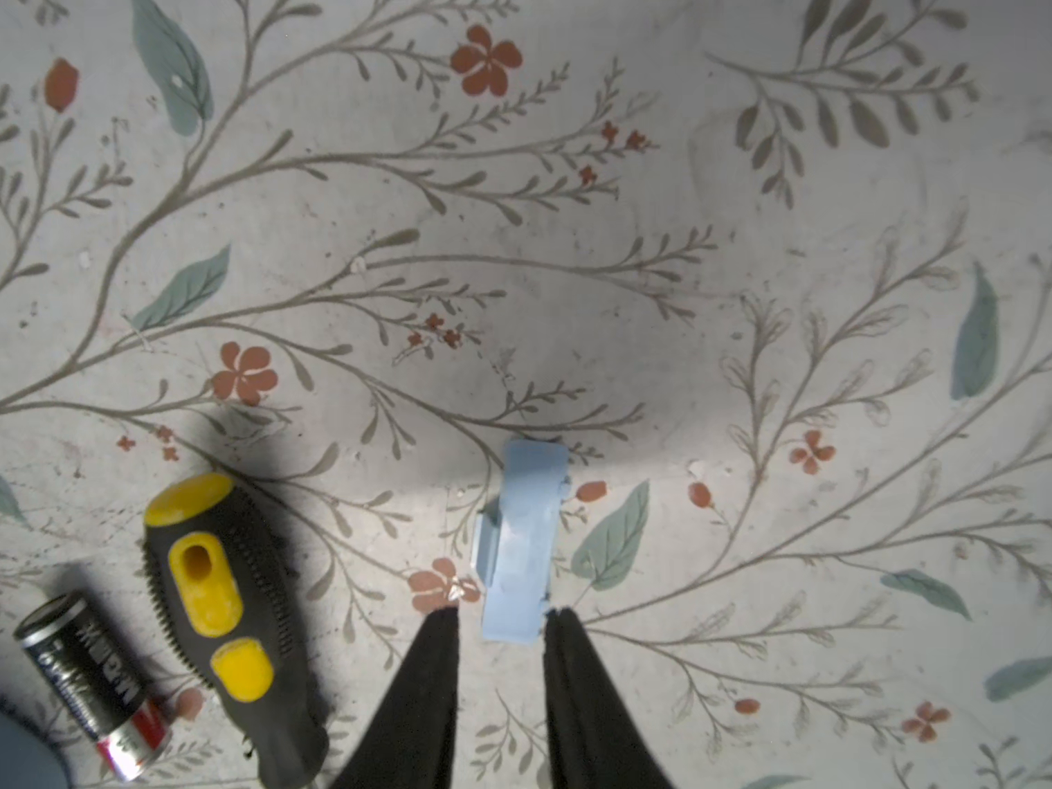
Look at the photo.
Find the distance between the blue cover at (521, 545) and the camera.
Answer:
Approximately 13.1 centimeters.
check: width of the blue cover at (521, 545) < 4 centimeters? True or false?
Answer:
True.
The blue cover at (521, 545), length end to end?
Answer:
Approximately 5.9 centimeters.
